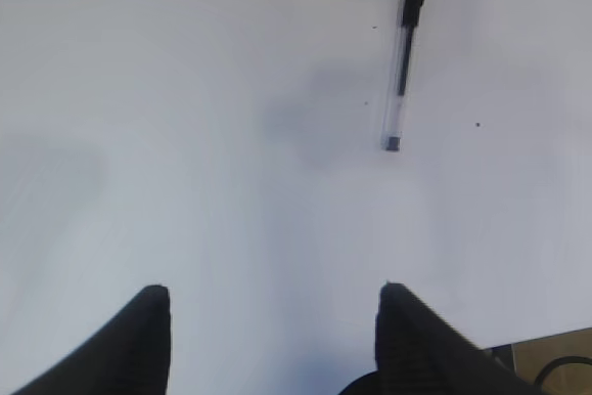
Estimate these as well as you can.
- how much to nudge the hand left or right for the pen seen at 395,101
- right by 0.082 m
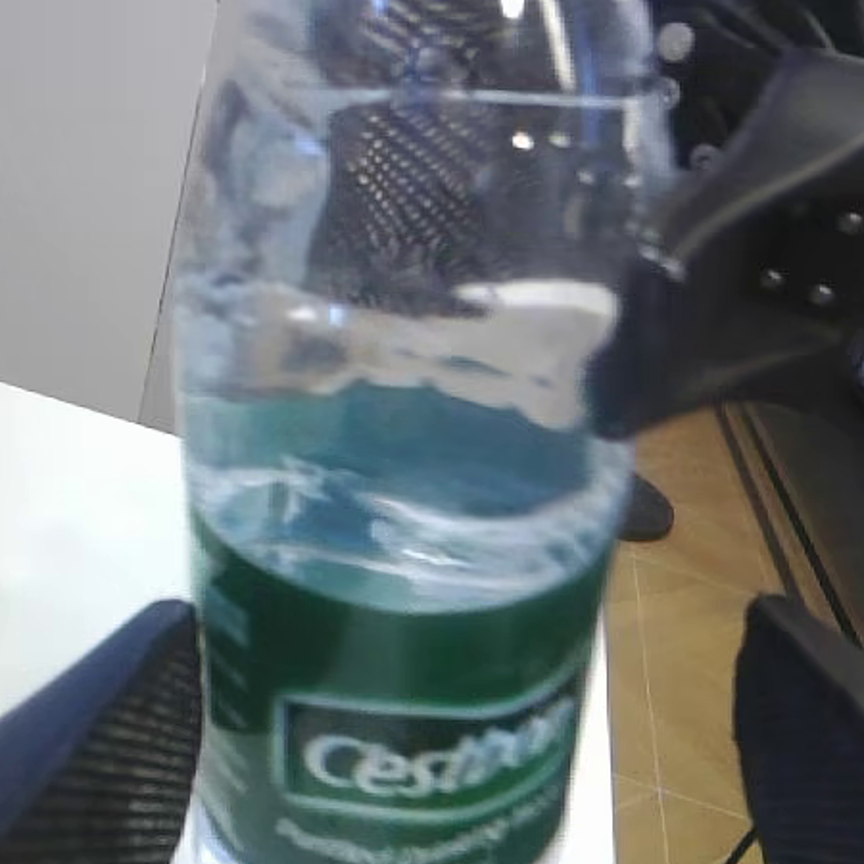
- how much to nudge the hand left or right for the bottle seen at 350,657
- left by 0.013 m
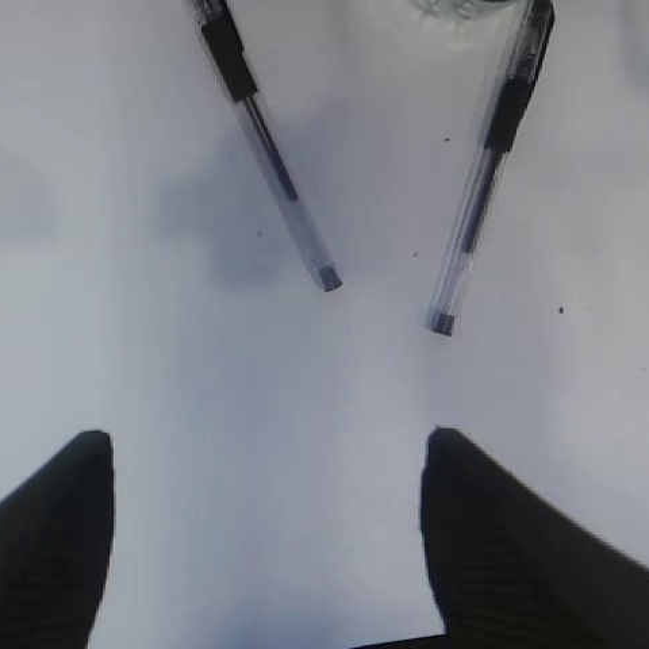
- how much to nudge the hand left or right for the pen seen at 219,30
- left by 0.018 m
